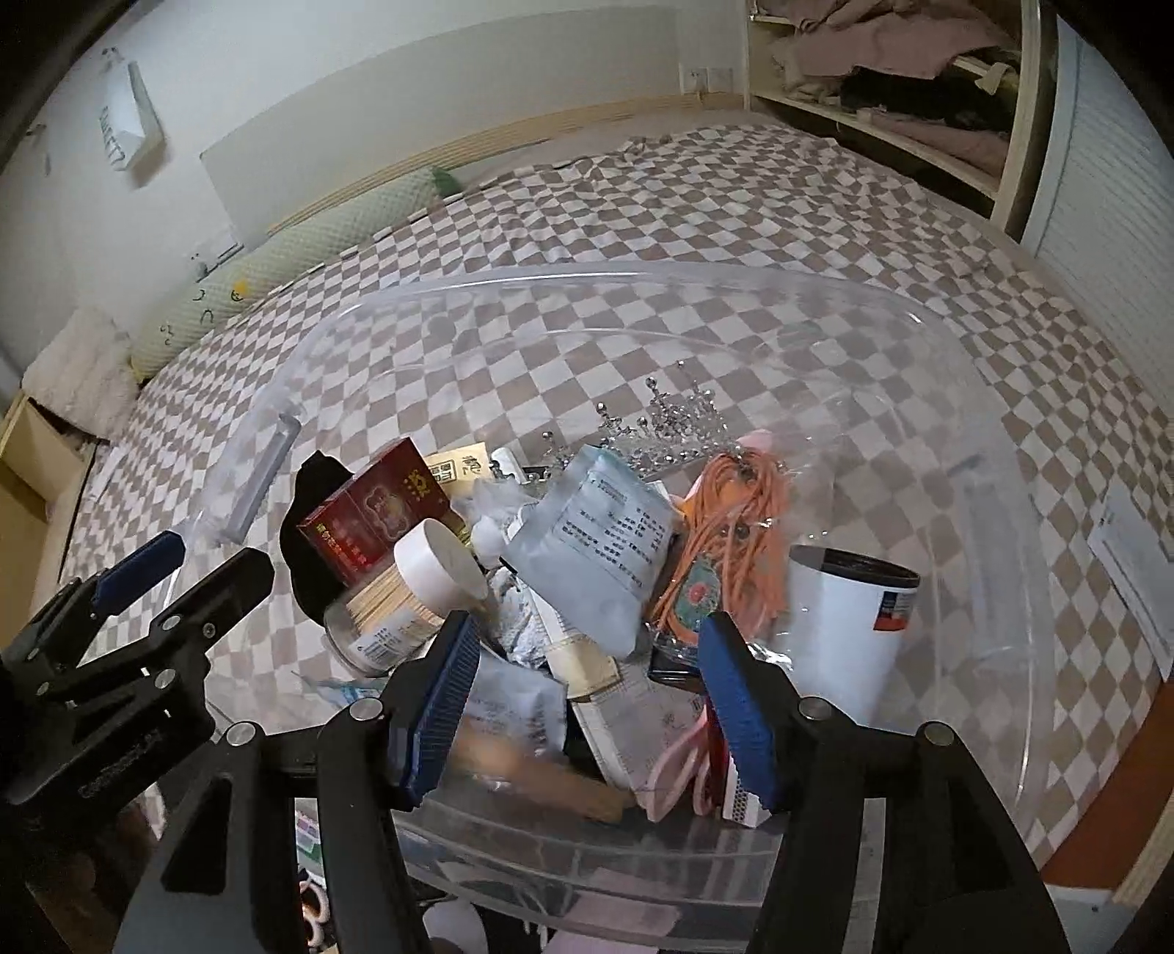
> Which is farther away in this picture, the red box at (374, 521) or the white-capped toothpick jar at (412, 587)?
the red box
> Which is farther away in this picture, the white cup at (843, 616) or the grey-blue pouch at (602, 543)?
the grey-blue pouch
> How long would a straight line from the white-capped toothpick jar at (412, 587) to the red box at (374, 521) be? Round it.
0.07 metres
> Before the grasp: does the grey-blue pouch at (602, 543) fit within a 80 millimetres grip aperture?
yes
